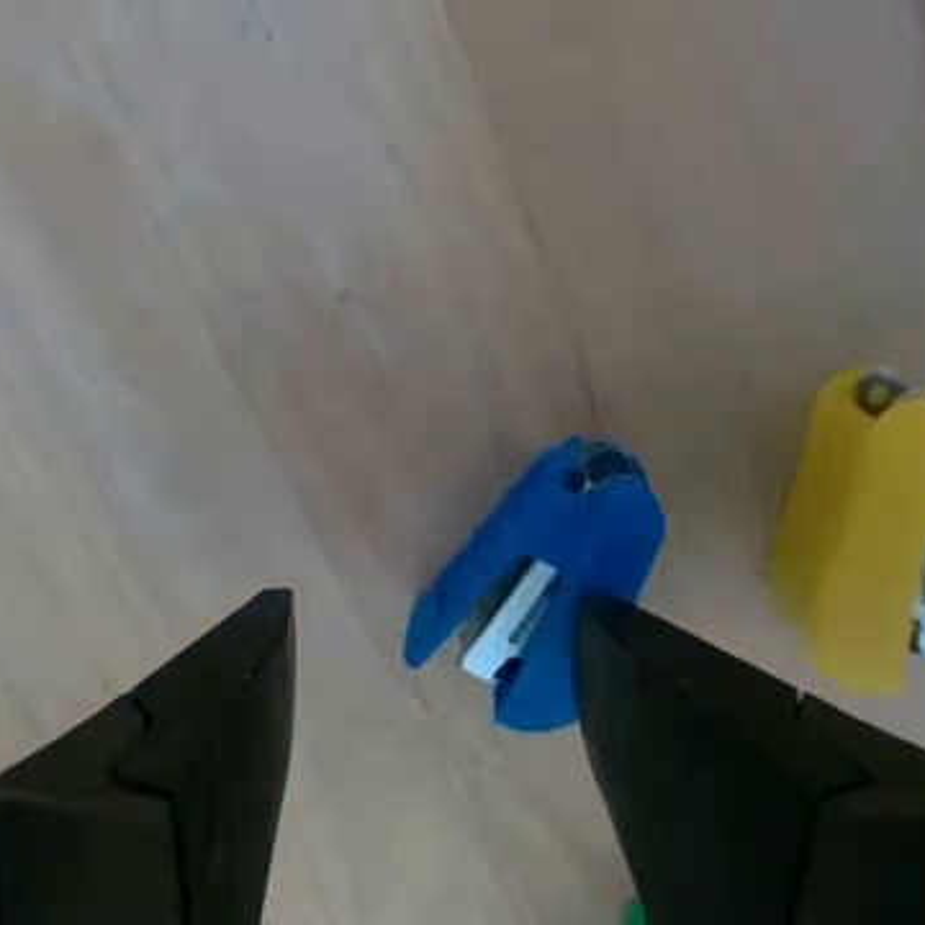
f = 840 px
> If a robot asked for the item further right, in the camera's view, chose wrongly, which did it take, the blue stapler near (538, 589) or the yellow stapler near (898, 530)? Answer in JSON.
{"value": "the blue stapler"}
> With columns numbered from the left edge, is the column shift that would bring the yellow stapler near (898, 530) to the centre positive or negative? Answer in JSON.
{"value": "negative"}
